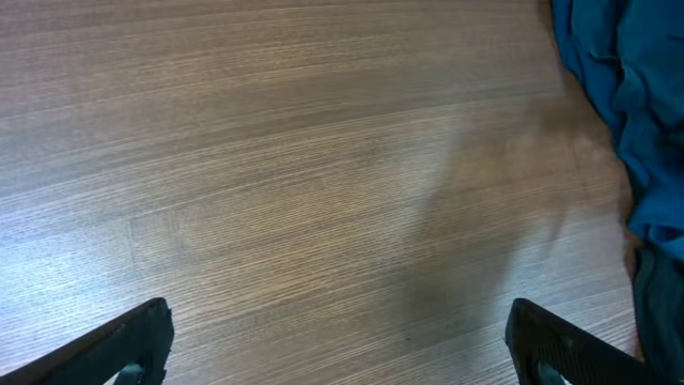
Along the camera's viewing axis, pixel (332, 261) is 32.1cm out.
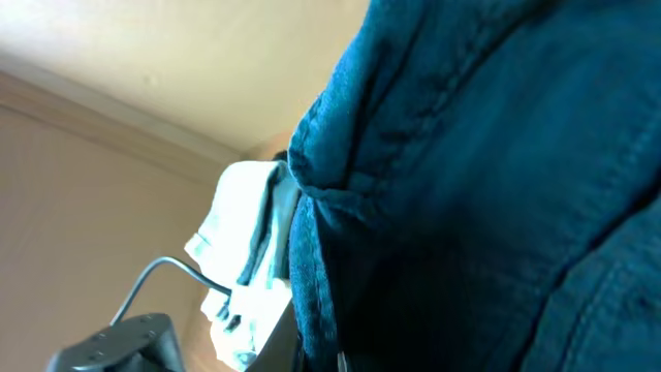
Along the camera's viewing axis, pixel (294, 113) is 61.9cm out.
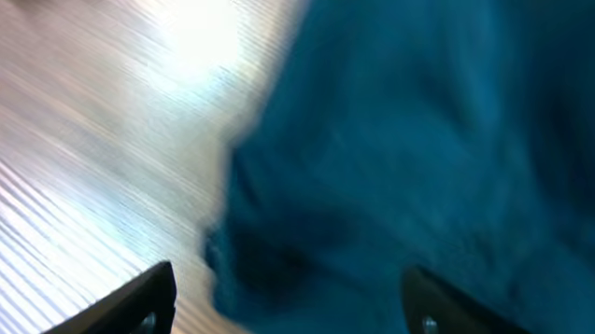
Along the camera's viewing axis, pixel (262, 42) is 18.0cm out.
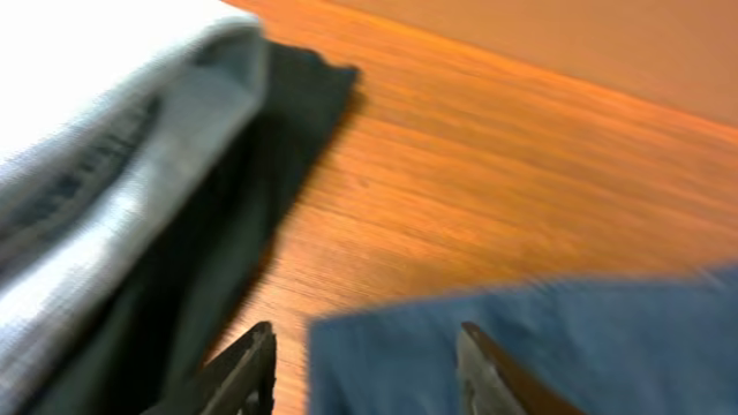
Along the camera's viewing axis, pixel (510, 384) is 6.3cm out.
